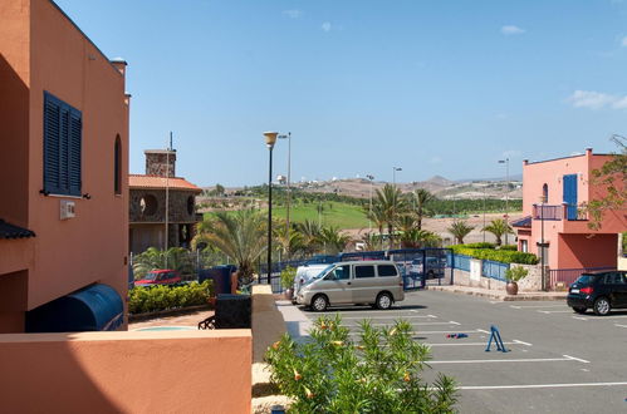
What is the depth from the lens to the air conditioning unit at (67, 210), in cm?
976.6
